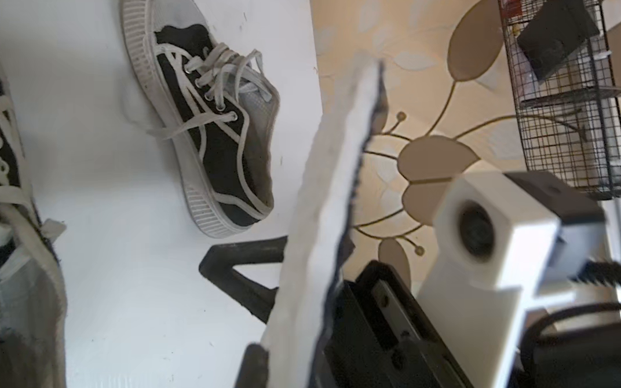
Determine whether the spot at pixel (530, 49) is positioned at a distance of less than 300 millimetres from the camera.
no
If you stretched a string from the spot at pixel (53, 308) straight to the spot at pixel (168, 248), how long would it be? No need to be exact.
about 162 millimetres
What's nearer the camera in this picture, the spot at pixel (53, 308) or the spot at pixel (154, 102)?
the spot at pixel (53, 308)
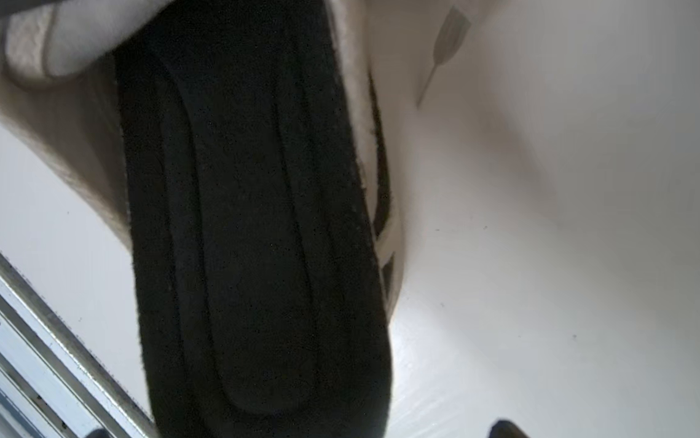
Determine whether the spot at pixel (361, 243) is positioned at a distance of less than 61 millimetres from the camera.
no
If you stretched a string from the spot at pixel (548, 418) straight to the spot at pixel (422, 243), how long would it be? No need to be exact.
about 93 millimetres
